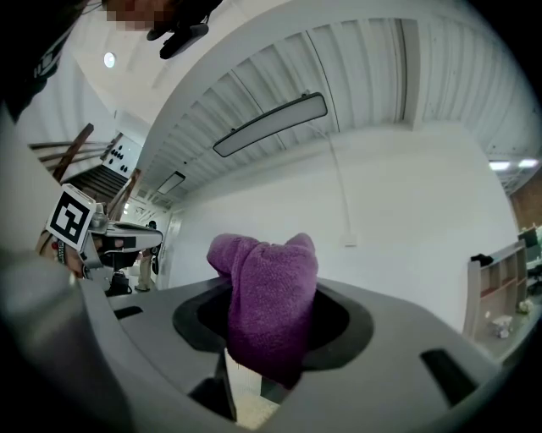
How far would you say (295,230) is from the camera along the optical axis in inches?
42.75

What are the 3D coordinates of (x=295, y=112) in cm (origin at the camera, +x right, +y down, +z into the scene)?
(18.6, -78.2, 81.3)

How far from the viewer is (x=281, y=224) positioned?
1174 mm

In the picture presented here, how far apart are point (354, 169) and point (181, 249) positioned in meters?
2.78

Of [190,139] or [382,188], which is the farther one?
[190,139]

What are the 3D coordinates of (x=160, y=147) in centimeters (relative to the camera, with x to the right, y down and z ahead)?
(-174.0, -106.2, 148.6)

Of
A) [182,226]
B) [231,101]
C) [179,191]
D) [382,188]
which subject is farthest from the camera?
[179,191]

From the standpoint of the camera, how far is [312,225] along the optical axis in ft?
3.36

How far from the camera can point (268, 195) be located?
1394 millimetres

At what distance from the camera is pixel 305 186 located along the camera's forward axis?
119.5 cm

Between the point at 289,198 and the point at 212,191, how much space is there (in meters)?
1.52

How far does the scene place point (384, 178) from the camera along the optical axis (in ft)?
2.71

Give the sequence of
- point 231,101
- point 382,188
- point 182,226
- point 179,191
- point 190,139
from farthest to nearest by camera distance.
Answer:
point 179,191 > point 182,226 > point 190,139 > point 231,101 > point 382,188

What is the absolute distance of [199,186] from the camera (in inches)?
99.77

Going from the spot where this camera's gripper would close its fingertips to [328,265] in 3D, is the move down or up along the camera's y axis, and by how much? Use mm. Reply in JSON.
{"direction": "down", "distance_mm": 316}

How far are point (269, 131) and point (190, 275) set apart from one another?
2.12 metres

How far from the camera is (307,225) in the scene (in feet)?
3.42

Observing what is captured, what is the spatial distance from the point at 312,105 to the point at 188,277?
2.51 meters

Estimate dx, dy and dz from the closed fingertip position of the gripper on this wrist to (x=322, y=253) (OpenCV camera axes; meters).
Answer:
(0.387, 0.234, 0.795)

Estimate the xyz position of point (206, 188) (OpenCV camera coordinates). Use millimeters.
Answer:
(-1271, -527, 2301)

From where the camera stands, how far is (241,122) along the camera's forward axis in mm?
1238

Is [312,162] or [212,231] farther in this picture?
[212,231]

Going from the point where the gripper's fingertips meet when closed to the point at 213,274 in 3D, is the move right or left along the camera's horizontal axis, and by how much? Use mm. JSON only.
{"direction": "left", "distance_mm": 688}

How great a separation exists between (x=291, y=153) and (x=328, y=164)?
20.03 inches

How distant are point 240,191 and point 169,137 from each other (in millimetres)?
1308

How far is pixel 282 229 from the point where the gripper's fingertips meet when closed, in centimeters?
105.2
